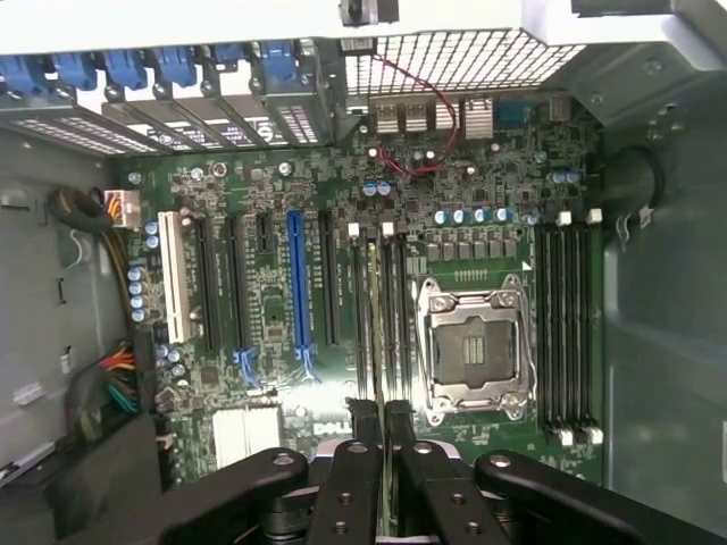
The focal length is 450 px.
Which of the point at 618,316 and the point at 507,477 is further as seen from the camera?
the point at 618,316

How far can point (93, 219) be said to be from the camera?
25.0cm

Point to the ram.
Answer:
(377, 341)

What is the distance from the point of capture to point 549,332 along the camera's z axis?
0.308 meters

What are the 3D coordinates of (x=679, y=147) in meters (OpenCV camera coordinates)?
(0.162, -0.067, 0.225)

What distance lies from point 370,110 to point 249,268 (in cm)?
13.0

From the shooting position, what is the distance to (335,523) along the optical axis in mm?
75

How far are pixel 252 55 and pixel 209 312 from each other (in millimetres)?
172

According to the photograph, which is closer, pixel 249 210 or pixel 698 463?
pixel 698 463

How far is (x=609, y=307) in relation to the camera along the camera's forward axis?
30.6 cm

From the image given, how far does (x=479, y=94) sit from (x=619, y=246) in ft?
0.447

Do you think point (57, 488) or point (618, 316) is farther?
point (618, 316)

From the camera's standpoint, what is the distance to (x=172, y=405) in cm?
31.1

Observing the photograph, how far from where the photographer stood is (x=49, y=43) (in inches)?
5.71

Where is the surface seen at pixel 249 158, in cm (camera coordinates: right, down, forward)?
(-7.6, -8.0, 29.8)

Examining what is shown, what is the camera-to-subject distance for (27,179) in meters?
0.224

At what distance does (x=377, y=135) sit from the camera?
0.966ft

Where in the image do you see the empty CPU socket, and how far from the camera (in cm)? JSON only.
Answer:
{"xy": [471, 341], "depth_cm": 30.7}

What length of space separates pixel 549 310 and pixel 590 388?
0.063 metres
